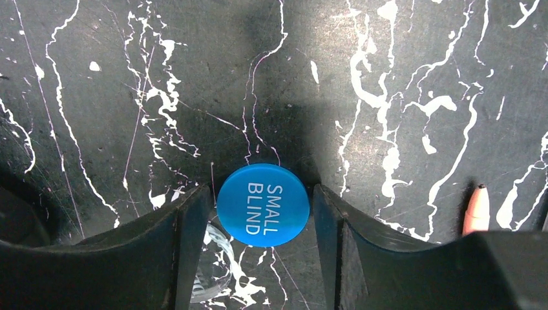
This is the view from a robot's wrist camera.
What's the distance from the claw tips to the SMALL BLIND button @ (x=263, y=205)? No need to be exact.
0.01 m in a straight line.
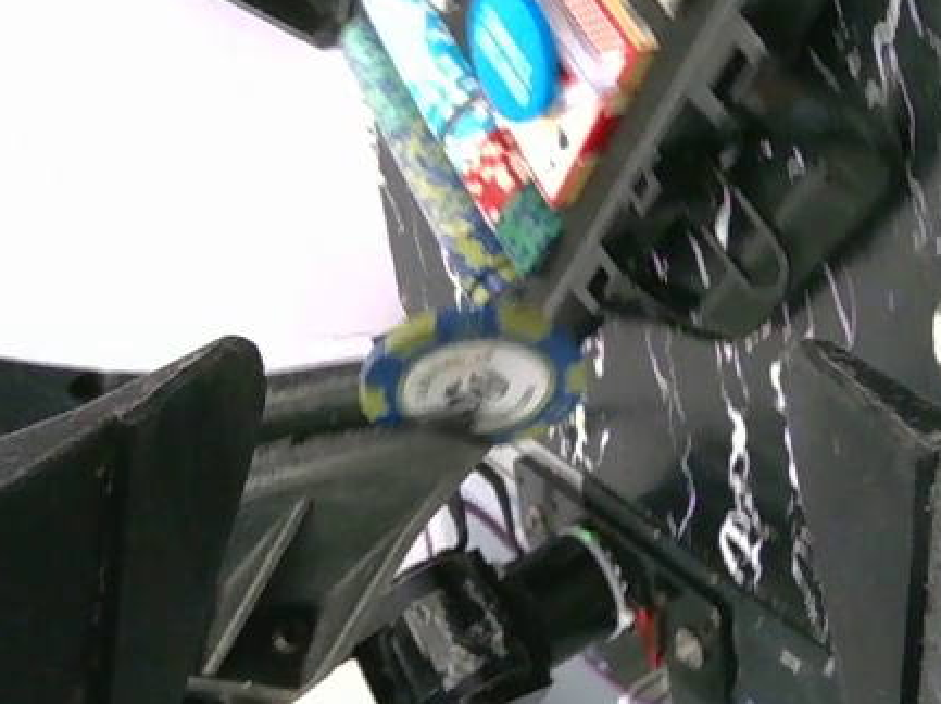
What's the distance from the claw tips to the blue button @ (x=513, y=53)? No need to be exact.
0.20 m in a straight line.
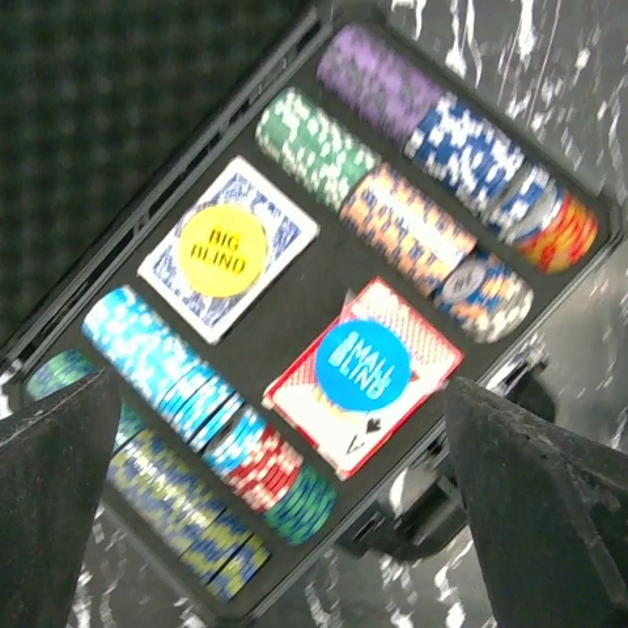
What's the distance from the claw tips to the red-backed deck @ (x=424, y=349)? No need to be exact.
0.17 m in a straight line.
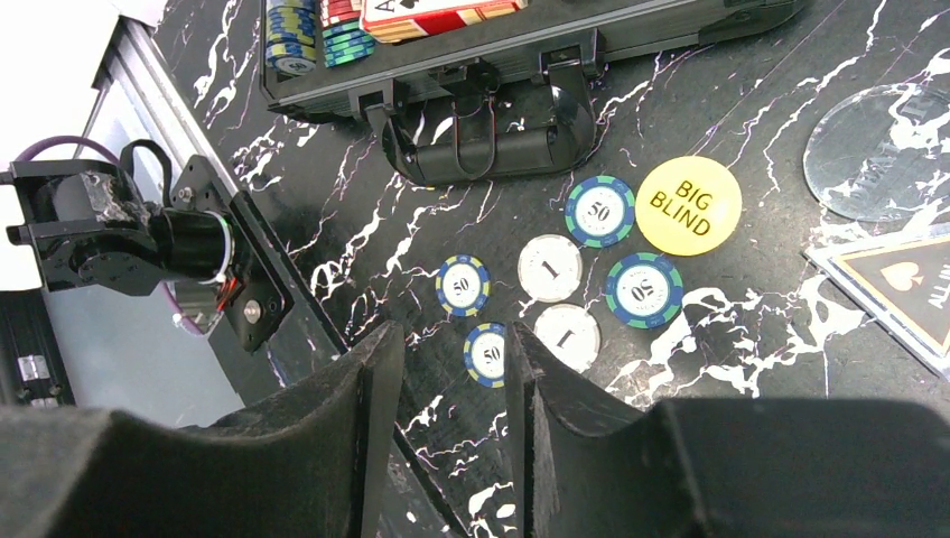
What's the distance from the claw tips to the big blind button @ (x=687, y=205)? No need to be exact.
0.16 m in a straight line.
